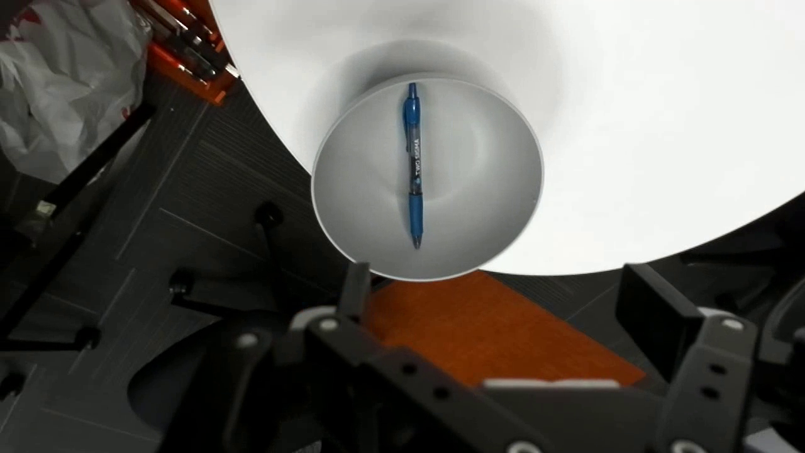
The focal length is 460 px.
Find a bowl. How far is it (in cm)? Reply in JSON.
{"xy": [487, 183], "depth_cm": 40.6}
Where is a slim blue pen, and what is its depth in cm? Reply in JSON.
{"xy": [415, 167], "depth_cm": 39.5}
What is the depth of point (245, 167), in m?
1.137
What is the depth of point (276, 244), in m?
1.270
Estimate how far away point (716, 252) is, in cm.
151.8
